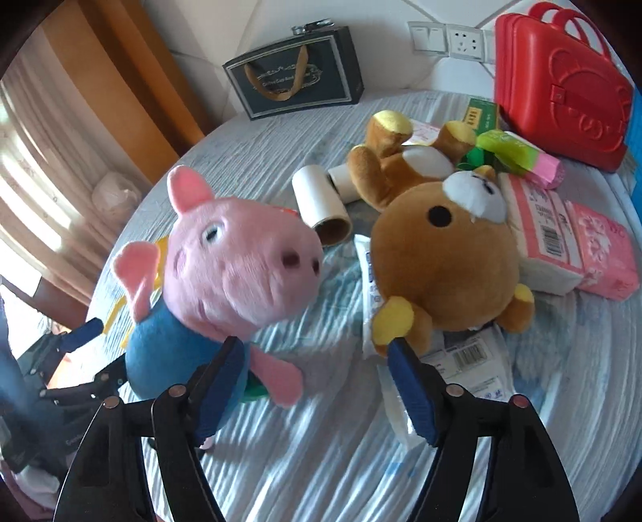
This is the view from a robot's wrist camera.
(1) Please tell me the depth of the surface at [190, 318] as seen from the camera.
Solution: From the lens, the surface at [190, 318] is about 130 mm away.
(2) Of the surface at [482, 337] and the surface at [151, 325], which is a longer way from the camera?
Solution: Out of the surface at [482, 337] and the surface at [151, 325], the one further from the camera is the surface at [482, 337].
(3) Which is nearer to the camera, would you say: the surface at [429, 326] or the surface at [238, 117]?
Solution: Of the surface at [238, 117] and the surface at [429, 326], the one nearer the lens is the surface at [429, 326].
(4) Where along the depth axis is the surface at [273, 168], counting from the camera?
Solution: As far as I can tell, the surface at [273, 168] is 373 mm from the camera.
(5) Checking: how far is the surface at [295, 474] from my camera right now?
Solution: The distance between the lens and the surface at [295, 474] is 158 mm.
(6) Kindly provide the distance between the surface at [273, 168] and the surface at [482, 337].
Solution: From the surface at [273, 168] to the surface at [482, 337] it is 368 mm.
